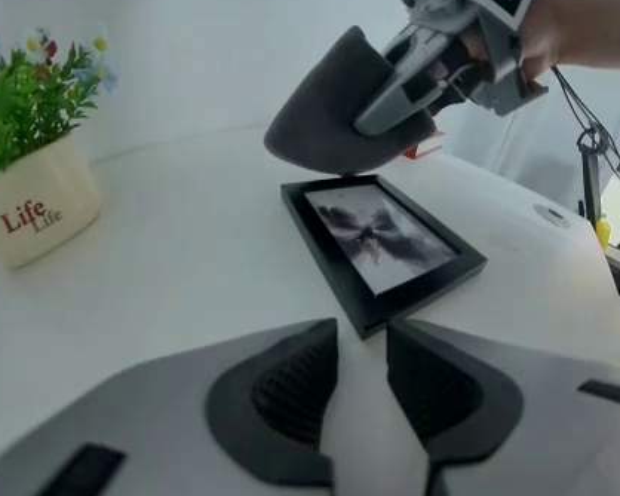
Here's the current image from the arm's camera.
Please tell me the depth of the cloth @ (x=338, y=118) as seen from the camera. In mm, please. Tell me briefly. Somewhere near 165 mm.
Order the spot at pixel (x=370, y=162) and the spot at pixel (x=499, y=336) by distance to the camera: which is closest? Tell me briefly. Going with the spot at pixel (x=499, y=336).
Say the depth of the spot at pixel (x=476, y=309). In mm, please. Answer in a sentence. The depth is 121 mm.
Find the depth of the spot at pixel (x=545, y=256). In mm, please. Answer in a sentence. I'd estimate 153 mm.
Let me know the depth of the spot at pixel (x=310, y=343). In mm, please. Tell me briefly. Around 85 mm.
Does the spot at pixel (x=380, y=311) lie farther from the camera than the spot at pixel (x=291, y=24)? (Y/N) N
